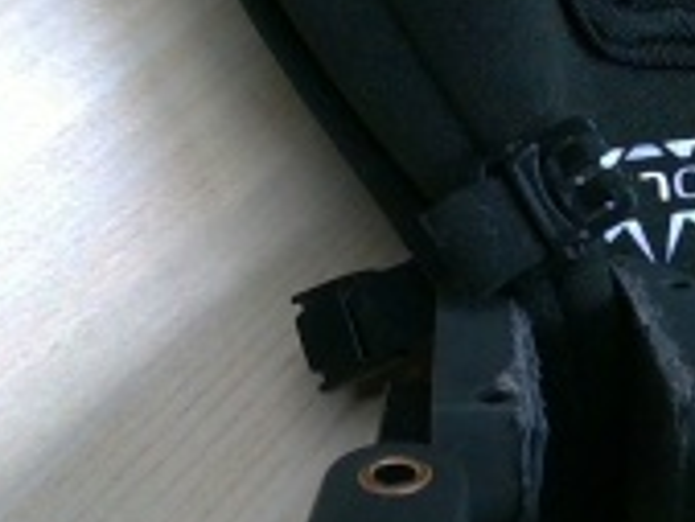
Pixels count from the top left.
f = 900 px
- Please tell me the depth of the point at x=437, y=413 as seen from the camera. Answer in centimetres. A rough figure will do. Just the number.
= 8
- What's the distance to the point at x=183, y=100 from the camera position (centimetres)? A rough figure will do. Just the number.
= 14
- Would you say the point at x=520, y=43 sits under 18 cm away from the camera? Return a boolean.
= True
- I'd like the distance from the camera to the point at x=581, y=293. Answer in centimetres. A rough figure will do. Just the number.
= 10
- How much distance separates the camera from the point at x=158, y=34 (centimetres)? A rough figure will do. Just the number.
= 15
